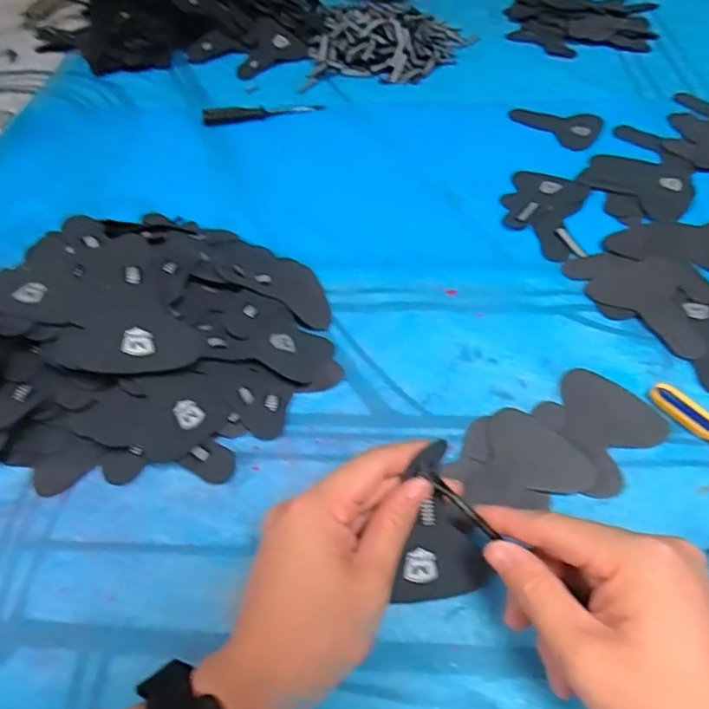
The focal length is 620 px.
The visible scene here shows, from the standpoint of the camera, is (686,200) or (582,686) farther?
(686,200)

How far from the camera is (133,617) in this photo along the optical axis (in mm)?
355

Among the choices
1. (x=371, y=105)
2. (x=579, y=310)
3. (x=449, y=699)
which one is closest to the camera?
(x=449, y=699)

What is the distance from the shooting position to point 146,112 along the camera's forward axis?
0.746 m

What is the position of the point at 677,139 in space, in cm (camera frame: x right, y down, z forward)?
(33.2, -22.1, 63.9)

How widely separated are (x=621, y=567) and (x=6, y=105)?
2.853 ft

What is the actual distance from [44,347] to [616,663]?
36.2 centimetres

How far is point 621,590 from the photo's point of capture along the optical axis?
26.0 centimetres

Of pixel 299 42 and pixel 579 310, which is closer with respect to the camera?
pixel 579 310

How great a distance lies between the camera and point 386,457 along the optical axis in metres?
0.330

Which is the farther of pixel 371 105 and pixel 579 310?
pixel 371 105

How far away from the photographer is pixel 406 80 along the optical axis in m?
0.757

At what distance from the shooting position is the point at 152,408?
16.00 inches

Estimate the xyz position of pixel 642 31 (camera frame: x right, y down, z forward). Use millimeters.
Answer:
(370, -415, 798)

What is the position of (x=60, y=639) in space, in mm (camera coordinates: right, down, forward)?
(-166, 161, 351)

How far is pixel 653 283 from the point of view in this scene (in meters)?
0.497

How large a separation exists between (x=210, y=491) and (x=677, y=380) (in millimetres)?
332

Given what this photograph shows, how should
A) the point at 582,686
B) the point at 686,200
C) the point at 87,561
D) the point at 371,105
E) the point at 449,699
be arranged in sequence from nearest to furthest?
1. the point at 582,686
2. the point at 449,699
3. the point at 87,561
4. the point at 686,200
5. the point at 371,105

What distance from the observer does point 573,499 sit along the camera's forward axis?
38.6 cm

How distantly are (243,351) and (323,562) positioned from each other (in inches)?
7.60

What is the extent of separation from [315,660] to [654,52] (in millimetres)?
820

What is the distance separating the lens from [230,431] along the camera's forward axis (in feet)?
1.416

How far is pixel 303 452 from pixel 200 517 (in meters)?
0.079
